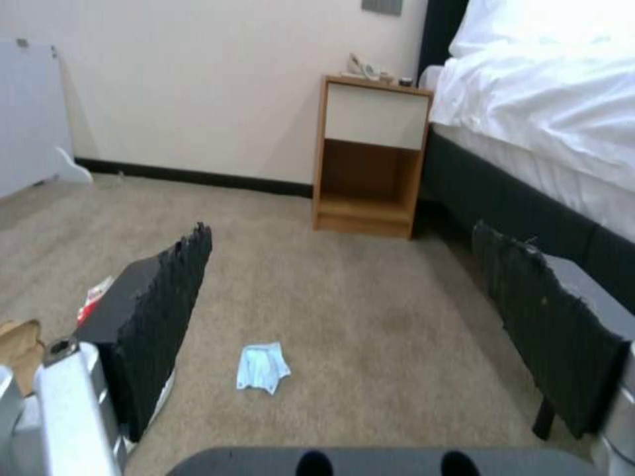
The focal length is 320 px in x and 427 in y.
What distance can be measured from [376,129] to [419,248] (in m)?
0.38

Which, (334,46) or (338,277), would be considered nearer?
(338,277)

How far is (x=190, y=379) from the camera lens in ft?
2.12

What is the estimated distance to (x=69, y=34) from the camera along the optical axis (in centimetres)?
133.2

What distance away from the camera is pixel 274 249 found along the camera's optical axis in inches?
43.81

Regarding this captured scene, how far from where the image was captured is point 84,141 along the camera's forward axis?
1457 millimetres

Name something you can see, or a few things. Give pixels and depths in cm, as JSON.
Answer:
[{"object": "mask", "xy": [263, 368], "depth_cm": 68.1}]

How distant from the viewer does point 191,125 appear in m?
1.45

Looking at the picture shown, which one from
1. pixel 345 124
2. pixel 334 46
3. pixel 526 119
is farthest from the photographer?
pixel 334 46

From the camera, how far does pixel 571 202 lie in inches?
23.01

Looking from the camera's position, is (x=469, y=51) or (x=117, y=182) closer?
(x=469, y=51)

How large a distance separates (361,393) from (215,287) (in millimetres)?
466

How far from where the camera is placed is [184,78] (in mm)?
1398

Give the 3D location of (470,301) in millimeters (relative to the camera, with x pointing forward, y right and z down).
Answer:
(994, 470, 149)

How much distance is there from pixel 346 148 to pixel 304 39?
39.0 centimetres

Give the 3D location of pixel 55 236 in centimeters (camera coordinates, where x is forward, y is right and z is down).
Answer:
(101.0, -83.7, -0.2)

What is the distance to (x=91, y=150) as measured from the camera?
146.9cm

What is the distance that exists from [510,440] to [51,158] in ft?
5.73
